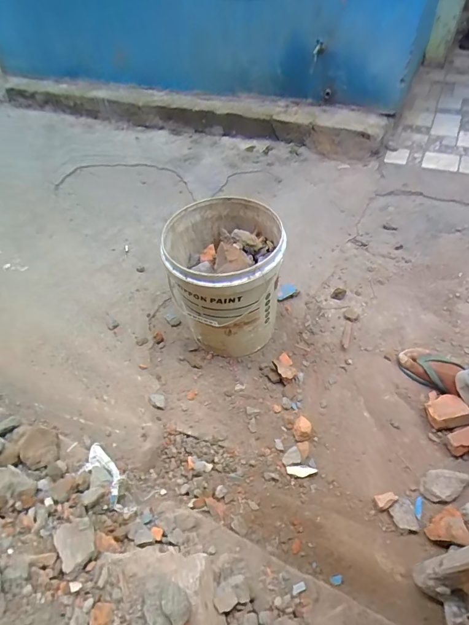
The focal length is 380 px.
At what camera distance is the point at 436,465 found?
917mm

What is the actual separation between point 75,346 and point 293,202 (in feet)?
3.477

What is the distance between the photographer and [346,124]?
165.0 centimetres

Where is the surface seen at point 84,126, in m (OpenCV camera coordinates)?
(-0.796, -0.988, 1.995)

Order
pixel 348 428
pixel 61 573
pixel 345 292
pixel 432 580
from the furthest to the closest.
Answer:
pixel 345 292
pixel 348 428
pixel 432 580
pixel 61 573

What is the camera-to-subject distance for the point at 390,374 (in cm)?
108.3

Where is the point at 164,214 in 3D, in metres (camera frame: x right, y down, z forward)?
(-0.292, -0.406, 1.561)

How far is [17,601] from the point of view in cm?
54.5

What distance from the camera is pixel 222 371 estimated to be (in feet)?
3.582

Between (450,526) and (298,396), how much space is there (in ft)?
1.421

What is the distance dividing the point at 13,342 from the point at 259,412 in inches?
31.53

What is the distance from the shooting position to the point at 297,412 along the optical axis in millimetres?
1019

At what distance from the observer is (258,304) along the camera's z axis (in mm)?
970

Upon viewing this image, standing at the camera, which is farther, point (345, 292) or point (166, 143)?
point (166, 143)

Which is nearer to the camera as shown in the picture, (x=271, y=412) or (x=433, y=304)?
(x=271, y=412)

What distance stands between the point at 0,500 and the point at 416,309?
1193 mm

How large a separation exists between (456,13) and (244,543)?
2521mm

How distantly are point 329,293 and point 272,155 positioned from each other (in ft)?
2.816

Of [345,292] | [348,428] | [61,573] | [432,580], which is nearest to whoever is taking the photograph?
[61,573]

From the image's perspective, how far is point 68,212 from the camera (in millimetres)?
1562

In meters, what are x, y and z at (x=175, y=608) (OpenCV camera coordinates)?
(-0.082, 0.411, 0.522)

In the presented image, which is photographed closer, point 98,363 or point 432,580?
point 432,580

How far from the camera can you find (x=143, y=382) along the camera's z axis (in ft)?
3.555
